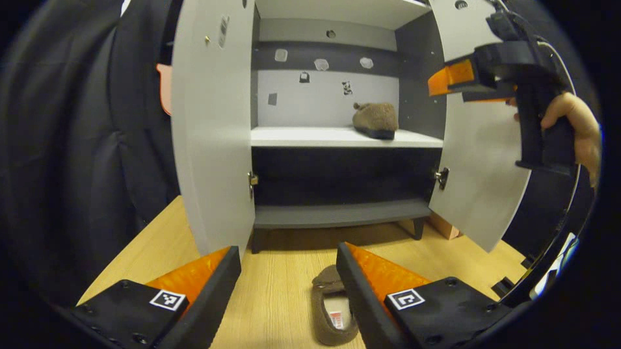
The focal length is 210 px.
### Check whether the distance from the camera to point [309, 60] exceeds 0.3 m. (Y/N)
Y

### distance camera point [162, 49]
Roughly 0.617 m

### Seen from the camera, which is farther off, point [282, 276] or point [244, 162]?
Point [282, 276]

### Q: distance between point [244, 162] and point [162, 49]?
Roughly 0.877 m

### Is point [249, 171] less than 0.83 m out from the lens? (Y/N)
Y

